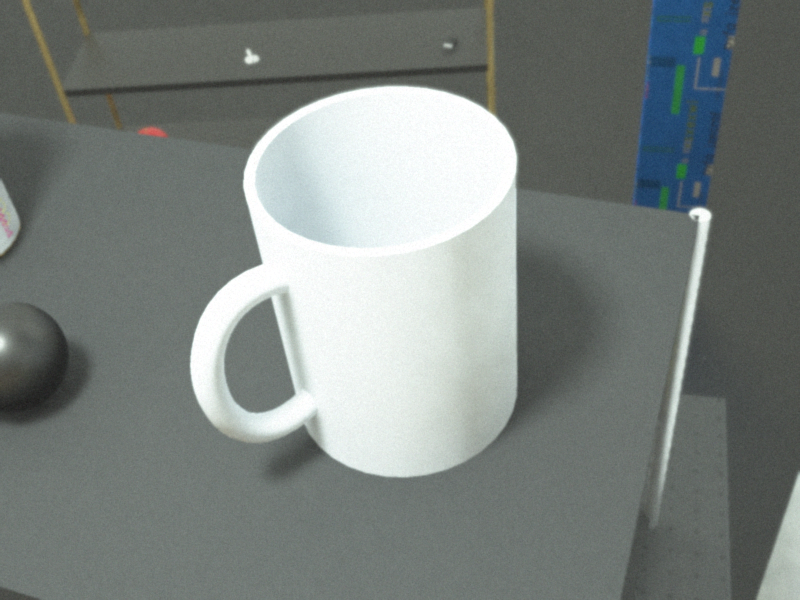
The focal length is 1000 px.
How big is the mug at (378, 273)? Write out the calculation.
Real size ≈ 13.4 cm
Endpoints: (332, 456), (426, 89)
Apparent size = √((426 − 332)² + (456 − 89)²) = 379 px
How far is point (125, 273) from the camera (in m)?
0.445
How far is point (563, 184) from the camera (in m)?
2.319
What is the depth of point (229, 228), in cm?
46.1
